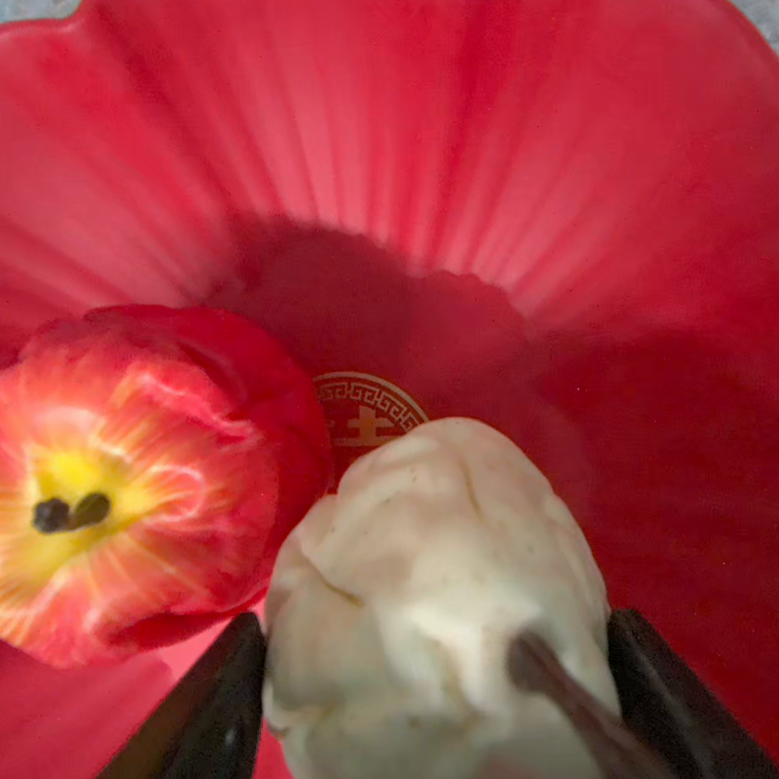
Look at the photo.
(1) Pulling the red apple at (138, 469) to centre it in the picture: is the trailing edge its left or right side?
Solution: left
(2) If only the gripper can be moved, which way, right or left, should it go in the camera image to line up with the red apple at (138, 469)?
Solution: left
